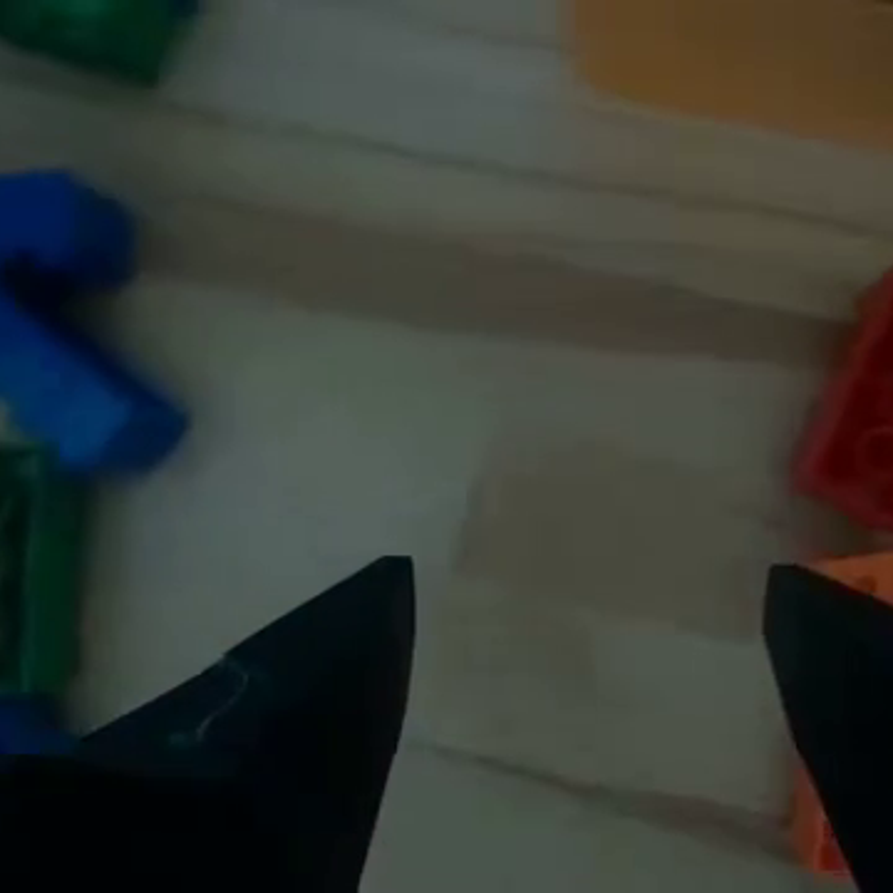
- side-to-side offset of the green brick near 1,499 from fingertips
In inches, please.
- 6 inches to the left
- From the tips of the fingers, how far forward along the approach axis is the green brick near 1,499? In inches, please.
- Roughly 4 inches
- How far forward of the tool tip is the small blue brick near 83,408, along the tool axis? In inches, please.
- Roughly 4 inches
